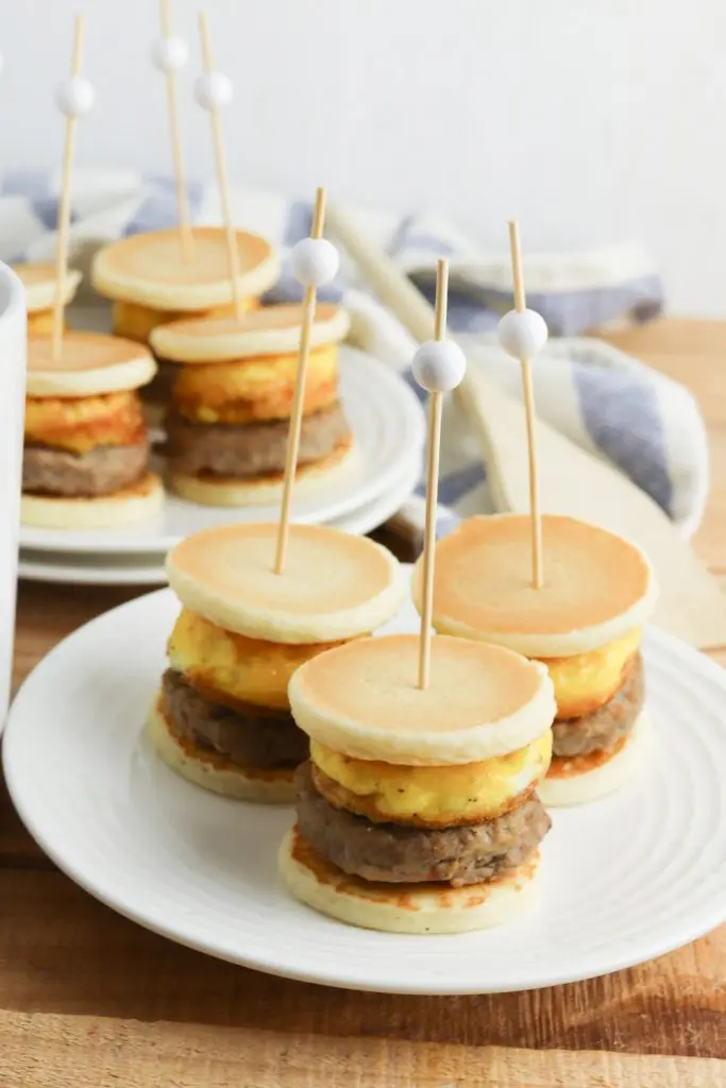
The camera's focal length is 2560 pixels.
The depth of the white ceramic plate at (333, 499) is 765 mm.
Of point (677, 600) and the bamboo skewer stick at (298, 396), the one farther from the camera is point (677, 600).
Along the camera's viewing axis, the pancake at (420, 719) is 549 mm out.
From the camera's viewpoint, the closer of the toothpick with round top at (436, 378) and point (49, 432) is the toothpick with round top at (436, 378).
In this image, the depth of the mini pancake sandwich at (559, 633) is roughly 600 mm.
The distance from the camera to the sausage patty at (418, 843) is 555 mm.
Of point (556, 793) and point (627, 288), the more remote from the camera is point (627, 288).
